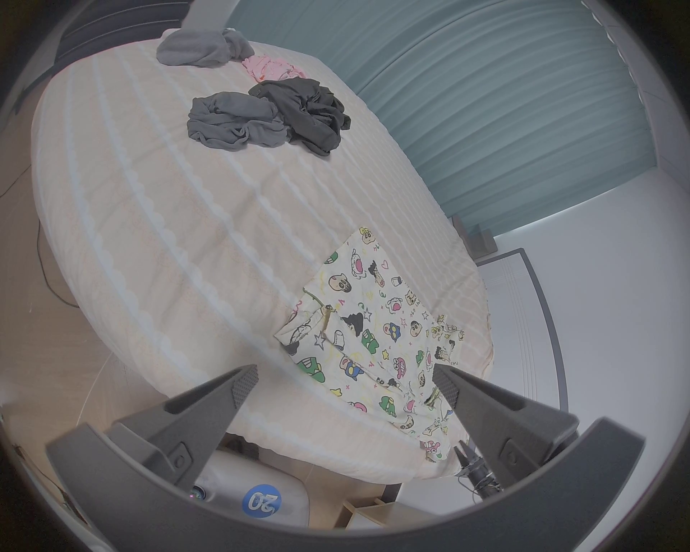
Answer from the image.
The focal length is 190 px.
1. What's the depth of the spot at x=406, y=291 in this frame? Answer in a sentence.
In camera coordinates, the spot at x=406, y=291 has a depth of 471 millimeters.
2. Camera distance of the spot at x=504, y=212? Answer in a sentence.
In camera coordinates, the spot at x=504, y=212 has a depth of 1303 millimeters.
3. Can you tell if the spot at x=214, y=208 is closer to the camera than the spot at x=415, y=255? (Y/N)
Y
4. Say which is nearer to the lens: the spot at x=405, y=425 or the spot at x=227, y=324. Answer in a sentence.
Between the spot at x=227, y=324 and the spot at x=405, y=425, the nearer to the camera turns out to be the spot at x=227, y=324.
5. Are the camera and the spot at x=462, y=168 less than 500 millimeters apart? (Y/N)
N
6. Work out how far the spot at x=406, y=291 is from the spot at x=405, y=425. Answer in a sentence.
The spot at x=406, y=291 and the spot at x=405, y=425 sit about 312 millimeters from each other.
